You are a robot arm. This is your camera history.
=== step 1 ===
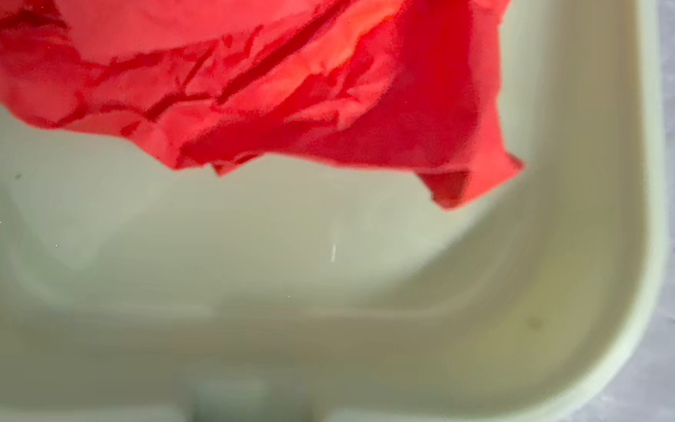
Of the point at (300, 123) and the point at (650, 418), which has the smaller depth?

the point at (300, 123)

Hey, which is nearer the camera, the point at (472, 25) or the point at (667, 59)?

the point at (472, 25)

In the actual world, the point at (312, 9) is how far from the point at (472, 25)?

28 mm

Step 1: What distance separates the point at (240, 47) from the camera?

84 mm

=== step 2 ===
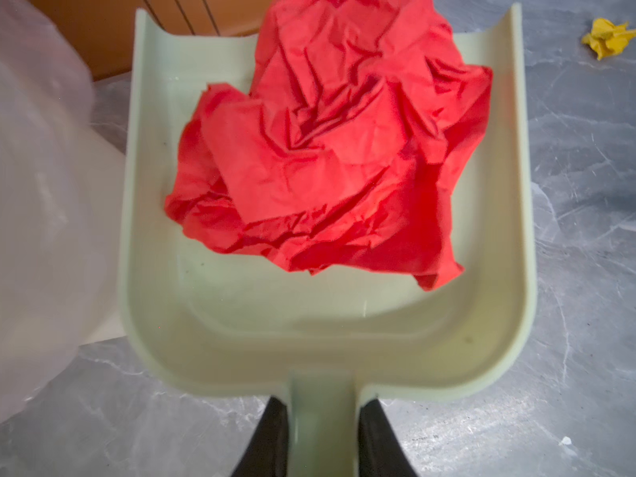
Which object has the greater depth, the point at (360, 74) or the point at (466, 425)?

the point at (466, 425)

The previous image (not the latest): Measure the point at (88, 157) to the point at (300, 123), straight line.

43 mm

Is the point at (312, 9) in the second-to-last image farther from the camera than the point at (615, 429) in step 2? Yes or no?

no

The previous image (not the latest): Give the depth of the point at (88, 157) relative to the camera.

95 mm

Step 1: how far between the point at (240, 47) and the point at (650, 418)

150 mm

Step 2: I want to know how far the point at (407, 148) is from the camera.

94 mm

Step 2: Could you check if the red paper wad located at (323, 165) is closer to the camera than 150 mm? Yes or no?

yes

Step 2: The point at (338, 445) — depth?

73 mm

